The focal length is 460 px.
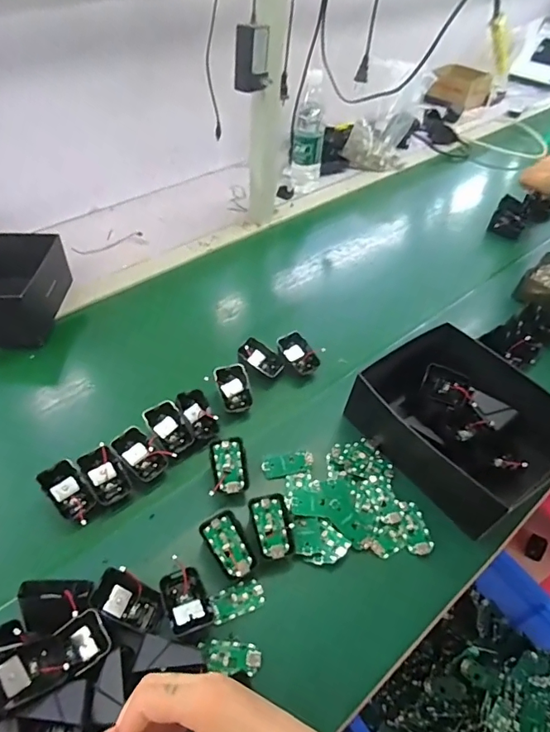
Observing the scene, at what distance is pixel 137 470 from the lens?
56.1 cm

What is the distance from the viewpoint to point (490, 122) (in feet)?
4.955

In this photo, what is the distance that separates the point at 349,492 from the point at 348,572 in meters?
0.098

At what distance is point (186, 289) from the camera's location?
0.975 metres

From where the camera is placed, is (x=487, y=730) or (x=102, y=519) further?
(x=487, y=730)

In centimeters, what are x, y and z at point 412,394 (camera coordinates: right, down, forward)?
(19.7, 4.6, 68.6)

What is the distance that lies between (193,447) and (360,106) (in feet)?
3.550

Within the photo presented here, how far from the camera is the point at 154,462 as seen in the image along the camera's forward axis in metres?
0.563

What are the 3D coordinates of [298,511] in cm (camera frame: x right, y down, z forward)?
(2.7, 17.5, 53.5)

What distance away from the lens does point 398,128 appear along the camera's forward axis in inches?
49.67

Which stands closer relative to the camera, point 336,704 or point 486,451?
point 336,704

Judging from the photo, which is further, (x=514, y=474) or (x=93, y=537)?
(x=514, y=474)

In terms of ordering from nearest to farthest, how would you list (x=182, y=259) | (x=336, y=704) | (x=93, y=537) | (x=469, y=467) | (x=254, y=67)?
1. (x=336, y=704)
2. (x=93, y=537)
3. (x=469, y=467)
4. (x=254, y=67)
5. (x=182, y=259)

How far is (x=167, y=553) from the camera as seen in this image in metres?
0.492

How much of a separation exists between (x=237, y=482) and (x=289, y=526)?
8.4 centimetres

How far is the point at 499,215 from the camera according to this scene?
1076mm

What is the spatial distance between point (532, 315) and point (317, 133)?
22.49 inches

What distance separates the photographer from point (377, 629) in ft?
1.532

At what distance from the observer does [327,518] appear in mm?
532

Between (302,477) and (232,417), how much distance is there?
5.50 inches

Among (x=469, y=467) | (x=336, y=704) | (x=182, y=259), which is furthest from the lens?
(x=182, y=259)

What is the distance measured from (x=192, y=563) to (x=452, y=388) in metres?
0.423

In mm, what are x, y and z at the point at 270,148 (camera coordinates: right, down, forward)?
(-13, -405, 930)
